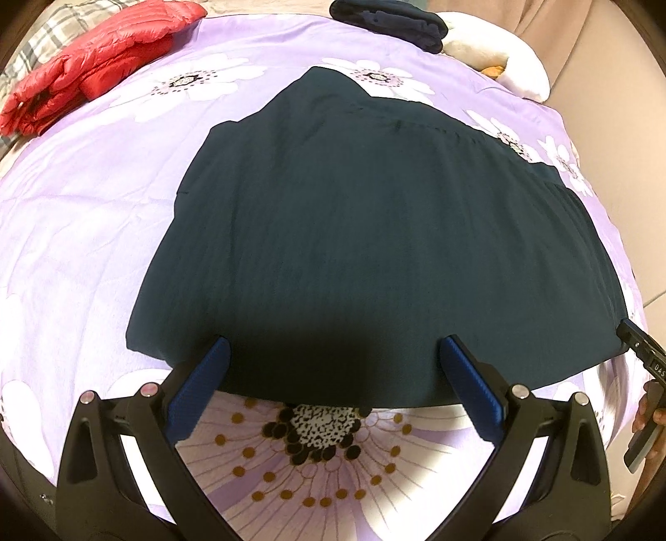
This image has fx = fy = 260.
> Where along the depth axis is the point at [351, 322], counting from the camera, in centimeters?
12
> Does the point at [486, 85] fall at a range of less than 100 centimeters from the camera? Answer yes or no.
yes
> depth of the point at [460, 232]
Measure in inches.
6
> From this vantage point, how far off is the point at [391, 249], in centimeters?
14
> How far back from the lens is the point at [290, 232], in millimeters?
132
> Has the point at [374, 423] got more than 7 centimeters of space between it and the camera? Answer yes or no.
yes
